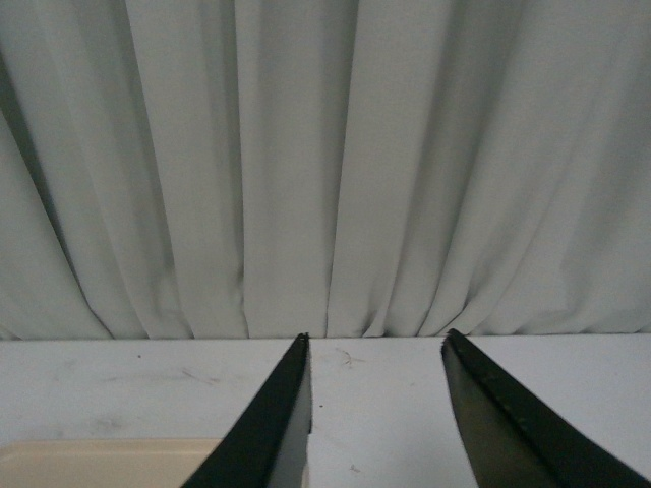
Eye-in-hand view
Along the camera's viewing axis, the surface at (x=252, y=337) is 0.521 m out.
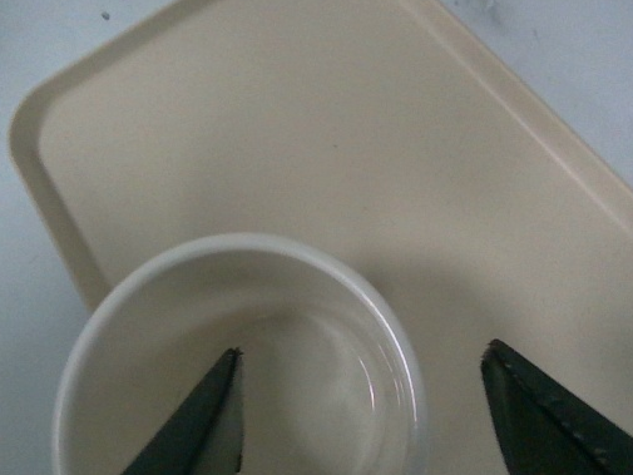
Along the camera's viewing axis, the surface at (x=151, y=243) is 0.231 m out.
